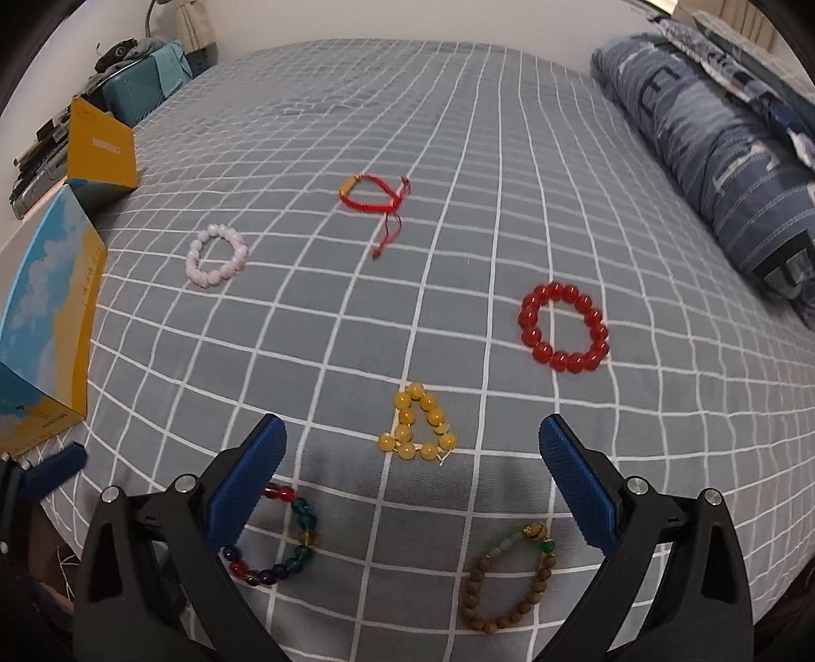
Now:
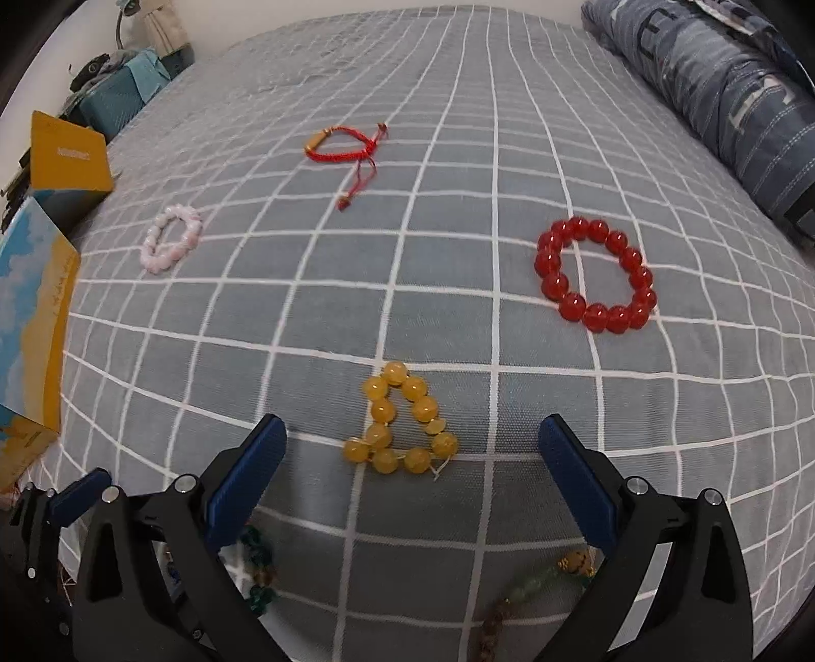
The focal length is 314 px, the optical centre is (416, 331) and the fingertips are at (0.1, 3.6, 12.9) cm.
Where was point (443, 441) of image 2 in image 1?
[447, 439]
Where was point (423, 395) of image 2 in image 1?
[434, 407]
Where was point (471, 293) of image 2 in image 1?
[471, 337]
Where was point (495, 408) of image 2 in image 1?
[483, 419]
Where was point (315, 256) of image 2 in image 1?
[355, 296]
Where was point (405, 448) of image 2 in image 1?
[421, 443]
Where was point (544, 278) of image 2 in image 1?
[524, 329]
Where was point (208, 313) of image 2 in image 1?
[263, 331]
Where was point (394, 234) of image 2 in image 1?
[416, 286]
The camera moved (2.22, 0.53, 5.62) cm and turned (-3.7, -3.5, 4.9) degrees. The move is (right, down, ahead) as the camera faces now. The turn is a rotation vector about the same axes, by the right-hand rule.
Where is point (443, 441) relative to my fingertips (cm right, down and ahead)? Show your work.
In image 1: (447, 439)
Lens distortion: small
With the camera's turn undone = (447, 439) rotated by (3.7, 3.5, -4.9) degrees = (474, 414)
Disparity in x = 474 − 443 = 31 px
Pixels from centre = 474 − 416 = 58 px
Depth = (focal length × move right − pixels from centre × move ahead) / disparity = (314 × 2.22 − 58 × 5.62) / 31 = (697.08 − 325.96) / 31 = 371.12 / 31 = 12.0 cm
Right of the camera ≈ 1.1 cm
Down from the camera ≈ 4.4 cm
Offset = (right, down, depth) − fingertips = (1.1, 4.4, 12.0) − (0.1, 3.6, 12.9) = (1.0, 0.8, -0.9) cm
Is that point where the fingertips would close? yes
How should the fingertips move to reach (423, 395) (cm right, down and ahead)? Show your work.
In image 1: (434, 407)
Lens distortion: small
With the camera's turn undone = (434, 407) rotated by (3.7, 3.5, -4.9) degrees = (458, 384)
Disparity in x = 458 − 423 = 35 px
Pixels from centre = 458 − 416 = 42 px
Depth = (focal length × move right − pixels from centre × move ahead) / disparity = (314 × 2.22 − 42 × 5.62) / 35 = (697.08 − 236.04) / 35 = 461.04 / 35 = 13.2 cm
Right of the camera = (x − centre x) × depth / focal length = (423 − 416) × 13.2 / 314 = 0.3 cm
Down from the camera = (y − centre y) × depth / focal length = (395 − 331) × 13.2 / 314 = 2.7 cm
Offset = (right, down, depth) − fingertips = (0.3, 2.7, 13.2) − (0.1, 3.6, 12.9) = (0.2, -0.9, 0.3) cm
Is that point where the fingertips would close? maybe
